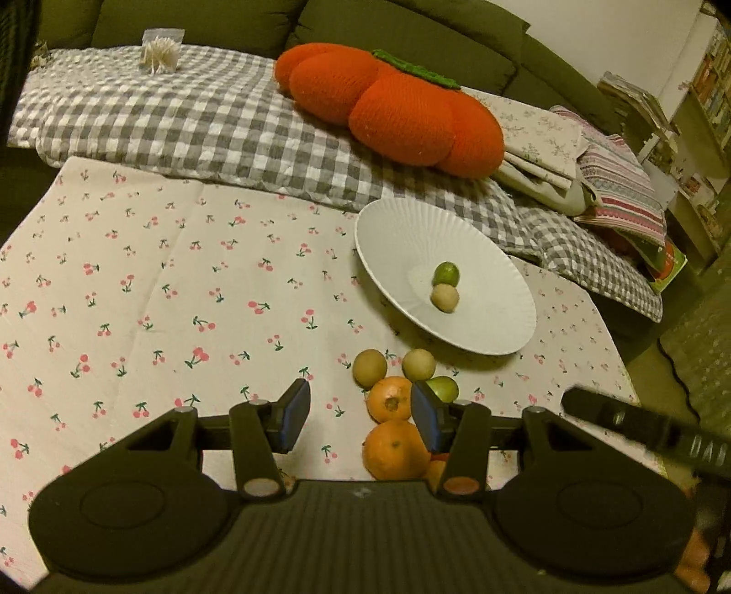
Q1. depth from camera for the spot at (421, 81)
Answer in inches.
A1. About 14.3in.

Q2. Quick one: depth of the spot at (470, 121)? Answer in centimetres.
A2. About 37.3cm.

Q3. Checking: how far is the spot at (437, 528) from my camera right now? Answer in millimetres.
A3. About 49mm.

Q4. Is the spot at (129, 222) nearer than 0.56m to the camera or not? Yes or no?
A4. Yes.

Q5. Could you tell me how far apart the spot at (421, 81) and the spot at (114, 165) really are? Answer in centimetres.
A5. About 38.2cm.

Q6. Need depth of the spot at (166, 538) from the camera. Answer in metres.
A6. About 0.040m.

